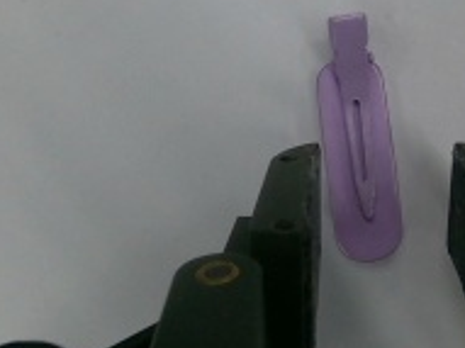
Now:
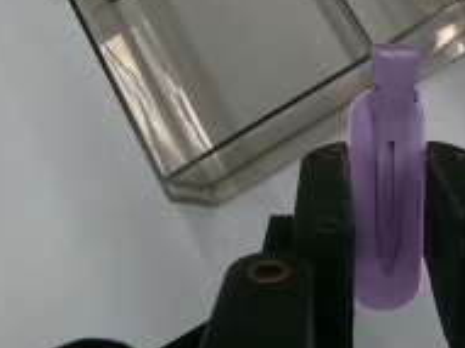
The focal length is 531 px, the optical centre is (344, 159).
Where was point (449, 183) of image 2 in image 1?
on the gripper
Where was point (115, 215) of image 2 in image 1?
out of view
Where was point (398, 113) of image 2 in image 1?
moved
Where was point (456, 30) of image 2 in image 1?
out of view
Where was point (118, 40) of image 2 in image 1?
out of view
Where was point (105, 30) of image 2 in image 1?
out of view
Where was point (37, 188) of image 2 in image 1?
out of view
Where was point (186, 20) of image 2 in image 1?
out of view
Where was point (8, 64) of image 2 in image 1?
out of view
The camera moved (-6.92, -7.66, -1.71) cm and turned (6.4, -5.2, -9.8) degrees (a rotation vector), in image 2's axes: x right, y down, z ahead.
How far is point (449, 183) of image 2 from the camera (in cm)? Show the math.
Same point in image 1: it moves with the camera, so can't triangulate
Estimated depth ~ 8.4 cm
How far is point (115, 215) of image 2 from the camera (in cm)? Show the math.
Same point in image 1: out of view, so can't triangulate
Estimated depth ~ 16.3 cm
